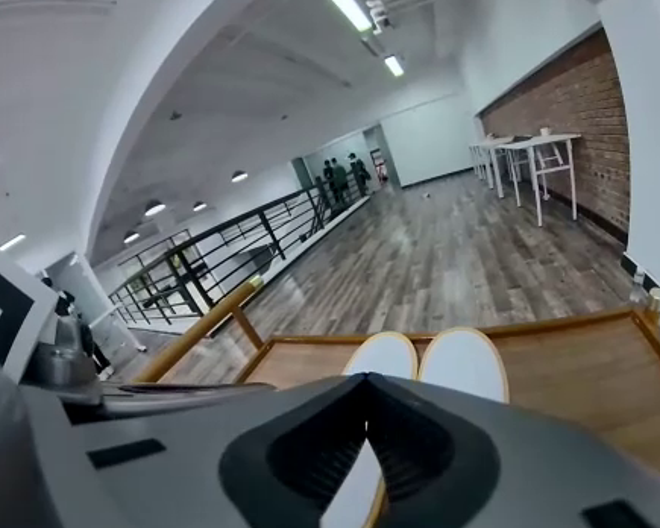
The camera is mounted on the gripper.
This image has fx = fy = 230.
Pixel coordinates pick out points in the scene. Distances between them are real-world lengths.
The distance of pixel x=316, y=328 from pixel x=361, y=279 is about 67 centimetres.
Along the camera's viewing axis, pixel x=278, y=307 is 238 centimetres out.
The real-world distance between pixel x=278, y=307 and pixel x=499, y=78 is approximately 401 centimetres.
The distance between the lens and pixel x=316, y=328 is 174 centimetres.
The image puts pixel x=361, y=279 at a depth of 214 centimetres.
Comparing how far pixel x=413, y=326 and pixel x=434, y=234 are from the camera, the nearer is pixel x=413, y=326.
